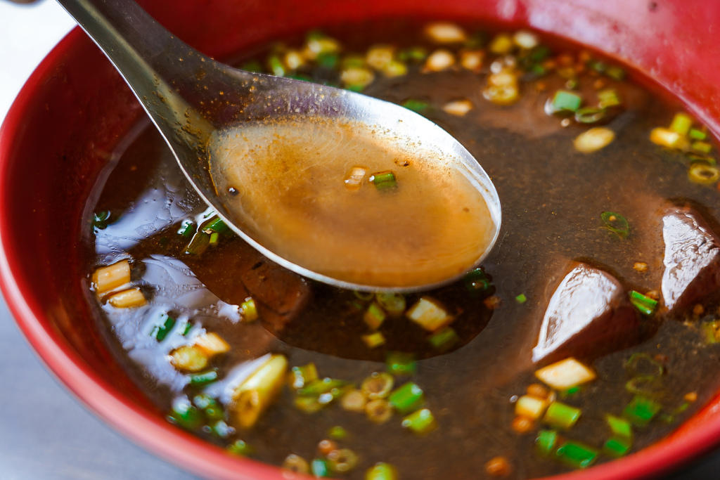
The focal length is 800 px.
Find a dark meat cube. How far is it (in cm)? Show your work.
Position in the image: (586, 318)
Edges: (533, 354), (625, 292)
Size in pixels = √((625 − 533)² + (354 − 292)²) = 111 px
Actual size ≈ 2.2 cm
Depth = focal length × actual size ÷ size in pixels = 800 × 2.2 ÷ 111 = 15.9 cm
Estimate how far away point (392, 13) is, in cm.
22.3
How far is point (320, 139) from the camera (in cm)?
18.1
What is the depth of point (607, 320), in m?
0.16
